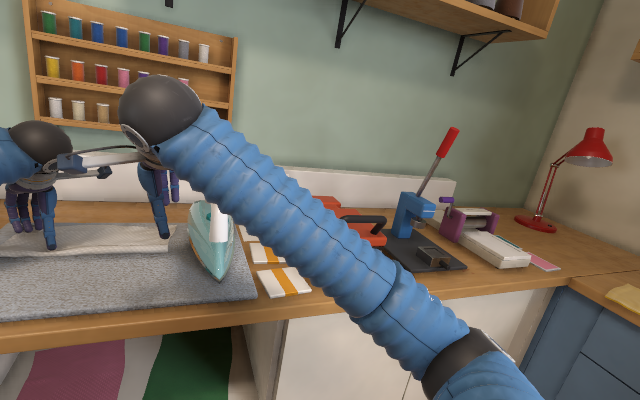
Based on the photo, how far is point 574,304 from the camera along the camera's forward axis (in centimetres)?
101.0

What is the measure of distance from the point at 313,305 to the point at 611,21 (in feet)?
5.89

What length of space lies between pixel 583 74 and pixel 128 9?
185.4 centimetres

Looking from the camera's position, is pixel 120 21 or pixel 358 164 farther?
pixel 358 164

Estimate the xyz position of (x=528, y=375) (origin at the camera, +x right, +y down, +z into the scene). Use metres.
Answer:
(0.736, 0.619, 1.135)

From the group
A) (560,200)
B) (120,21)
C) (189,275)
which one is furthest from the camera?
(560,200)

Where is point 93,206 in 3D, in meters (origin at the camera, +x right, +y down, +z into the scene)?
(-0.630, 0.018, 0.895)

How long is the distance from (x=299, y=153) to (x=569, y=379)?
1.14 m

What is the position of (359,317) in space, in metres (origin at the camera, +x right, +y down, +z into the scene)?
(0.048, 0.142, 0.388)

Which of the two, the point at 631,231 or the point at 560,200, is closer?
the point at 631,231

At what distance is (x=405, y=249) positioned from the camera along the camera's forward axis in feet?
3.07

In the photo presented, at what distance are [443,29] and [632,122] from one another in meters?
0.90

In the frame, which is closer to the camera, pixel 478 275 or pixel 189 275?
pixel 189 275

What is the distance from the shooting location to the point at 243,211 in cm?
34.6

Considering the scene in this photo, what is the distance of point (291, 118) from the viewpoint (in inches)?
43.60

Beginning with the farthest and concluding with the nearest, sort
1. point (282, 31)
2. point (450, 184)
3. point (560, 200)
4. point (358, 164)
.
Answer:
point (560, 200), point (450, 184), point (358, 164), point (282, 31)

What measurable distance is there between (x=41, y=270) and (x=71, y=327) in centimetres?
16.9

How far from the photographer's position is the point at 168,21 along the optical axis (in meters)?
0.89

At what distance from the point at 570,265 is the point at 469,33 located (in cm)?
88.9

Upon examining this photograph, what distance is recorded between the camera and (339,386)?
2.680 ft

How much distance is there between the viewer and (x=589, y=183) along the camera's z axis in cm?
146.4

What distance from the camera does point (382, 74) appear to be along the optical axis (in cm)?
117.2

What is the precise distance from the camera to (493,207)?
1646mm
